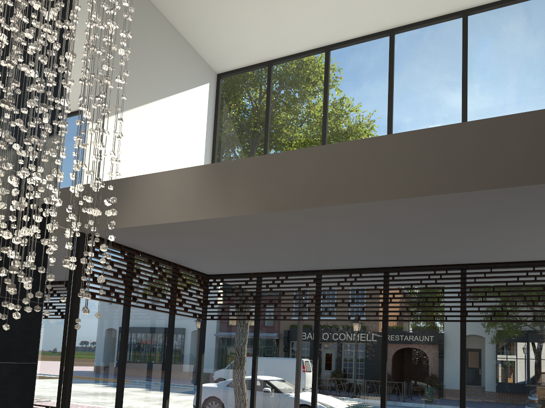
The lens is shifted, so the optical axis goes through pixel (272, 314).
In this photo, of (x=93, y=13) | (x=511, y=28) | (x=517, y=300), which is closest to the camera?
(x=93, y=13)

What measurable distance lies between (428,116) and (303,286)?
2.57 metres

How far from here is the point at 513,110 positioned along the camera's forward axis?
5194 mm

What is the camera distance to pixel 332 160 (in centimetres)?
353

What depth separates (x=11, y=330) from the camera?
4.00 metres

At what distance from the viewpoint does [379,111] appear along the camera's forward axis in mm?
5870

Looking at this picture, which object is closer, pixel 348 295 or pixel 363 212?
pixel 363 212

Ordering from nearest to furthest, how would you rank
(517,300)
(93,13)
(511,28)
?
1. (93,13)
2. (517,300)
3. (511,28)

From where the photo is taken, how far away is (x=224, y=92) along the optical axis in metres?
6.96

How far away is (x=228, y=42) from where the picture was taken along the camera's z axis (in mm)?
6317

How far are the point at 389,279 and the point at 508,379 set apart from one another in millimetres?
1680

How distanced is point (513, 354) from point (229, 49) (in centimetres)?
546

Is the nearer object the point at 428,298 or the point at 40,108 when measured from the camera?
the point at 40,108

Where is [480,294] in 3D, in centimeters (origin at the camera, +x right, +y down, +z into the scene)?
(233, -22, 512)

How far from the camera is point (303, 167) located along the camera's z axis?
3.63 metres

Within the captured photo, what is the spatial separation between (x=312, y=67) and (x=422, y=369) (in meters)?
4.37

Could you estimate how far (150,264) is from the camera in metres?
5.50

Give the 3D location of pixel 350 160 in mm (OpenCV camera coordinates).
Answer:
(590, -1162, 3471)

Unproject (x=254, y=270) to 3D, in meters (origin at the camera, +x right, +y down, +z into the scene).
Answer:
(-0.24, -0.59, 6.11)

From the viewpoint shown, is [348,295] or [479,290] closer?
[479,290]

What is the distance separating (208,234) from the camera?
175 inches

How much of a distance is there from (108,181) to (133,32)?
85.2 inches

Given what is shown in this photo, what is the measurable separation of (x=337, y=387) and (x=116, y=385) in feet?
8.59
